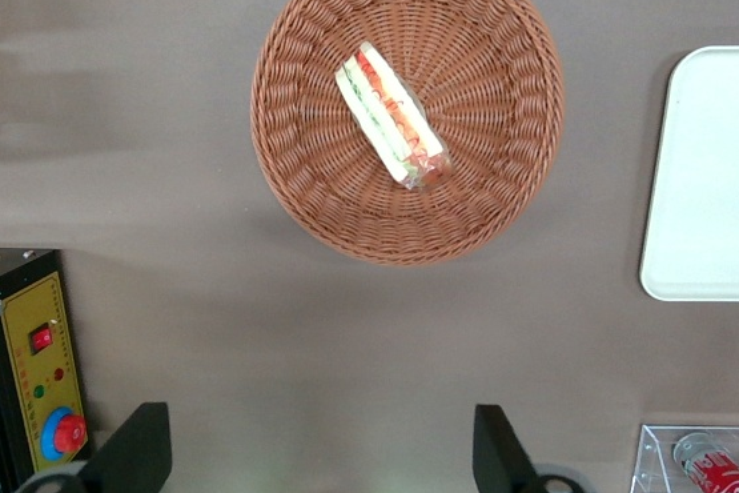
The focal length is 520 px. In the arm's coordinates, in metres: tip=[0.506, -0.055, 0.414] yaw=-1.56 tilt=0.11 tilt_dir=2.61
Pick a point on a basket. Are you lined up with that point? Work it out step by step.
Basket: pixel (450, 23)
Where the gripper would land: (372, 197)
Gap right in the picture ~ 0.076 m
Gap up in the picture ~ 0.172 m
Picture right, in the arm's axes = (cos(yaw), sin(yaw)) = (cos(-1.56), sin(-1.56)) = (0.011, -1.000)
Picture up, in the arm's axes = (-sin(yaw), cos(yaw)) = (1.000, 0.011)
Move = gap right * picture right + gap up * picture up = 0.076 * (0.011, -1.000) + 0.172 * (1.000, 0.011) = (0.173, -0.074) m
Goal = tip + move = (0.506, -0.055) + (0.173, -0.074) = (0.679, -0.129) m
Length of the move = sqrt(0.173**2 + (-0.074)**2) = 0.188 m
Lined up (within 0.02 m)? 0.188 >= 0.02, so no
